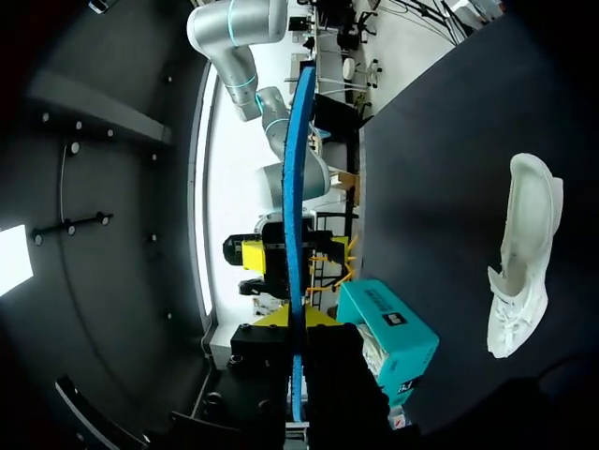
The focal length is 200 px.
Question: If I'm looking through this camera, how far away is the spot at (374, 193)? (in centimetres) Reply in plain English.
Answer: Seen from the camera, the spot at (374, 193) lies at a depth of 77 cm.

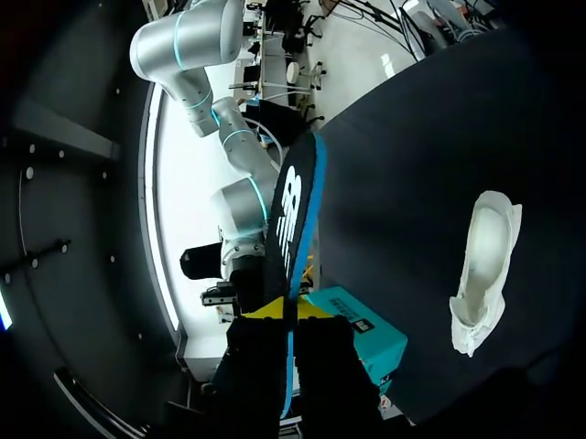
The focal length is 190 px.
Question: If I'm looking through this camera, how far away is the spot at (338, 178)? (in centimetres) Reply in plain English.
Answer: Seen from the camera, the spot at (338, 178) lies at a depth of 70 cm.

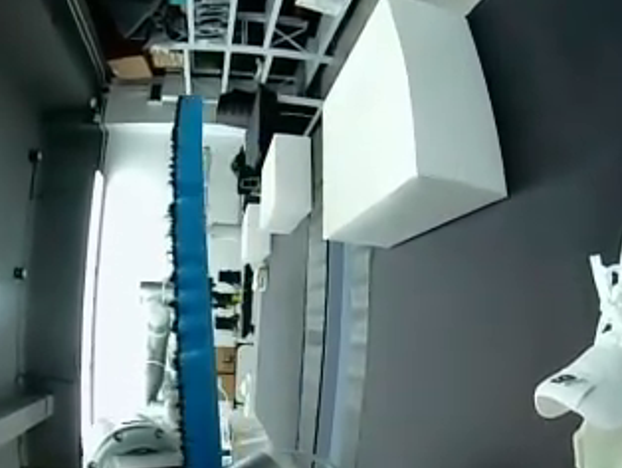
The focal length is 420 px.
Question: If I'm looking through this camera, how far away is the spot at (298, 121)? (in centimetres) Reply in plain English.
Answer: Seen from the camera, the spot at (298, 121) lies at a depth of 409 cm.

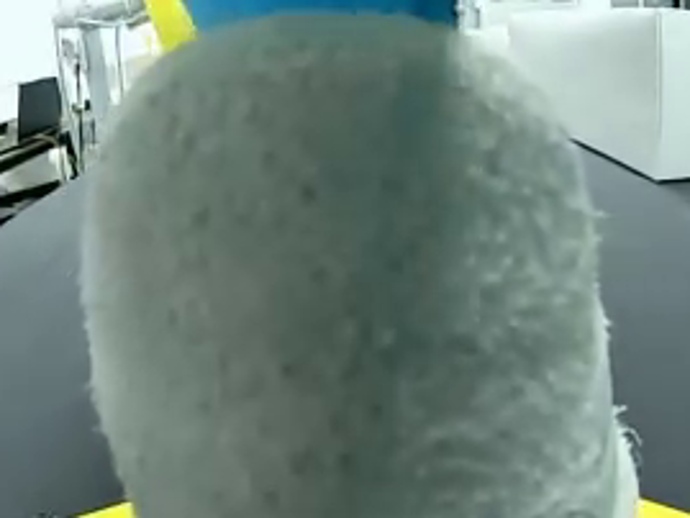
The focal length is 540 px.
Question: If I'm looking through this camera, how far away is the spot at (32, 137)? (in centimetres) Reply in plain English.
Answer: Seen from the camera, the spot at (32, 137) lies at a depth of 195 cm.

